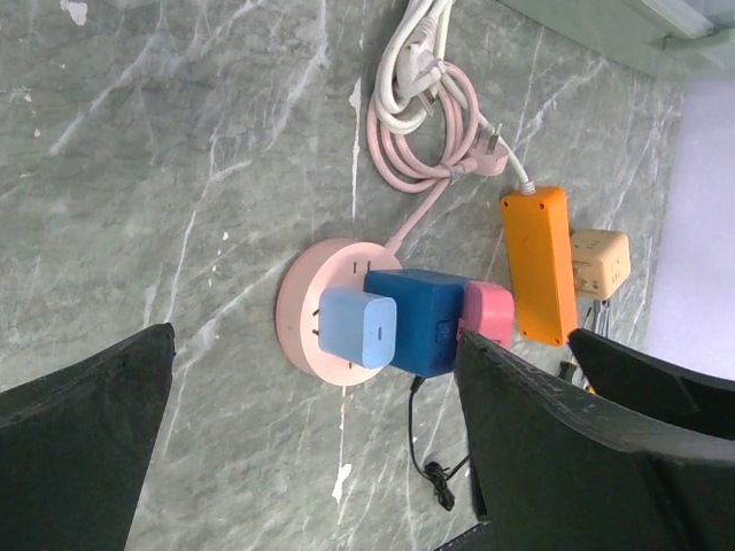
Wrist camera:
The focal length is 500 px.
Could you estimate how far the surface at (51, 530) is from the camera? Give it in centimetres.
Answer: Approximately 8.0 centimetres
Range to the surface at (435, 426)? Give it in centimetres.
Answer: Approximately 47.0 centimetres
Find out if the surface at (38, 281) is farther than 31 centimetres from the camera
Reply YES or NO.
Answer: NO
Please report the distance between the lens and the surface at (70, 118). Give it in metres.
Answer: Approximately 0.234 metres
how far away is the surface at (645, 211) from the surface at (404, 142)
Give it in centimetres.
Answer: Approximately 49.1 centimetres
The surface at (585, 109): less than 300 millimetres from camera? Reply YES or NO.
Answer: NO
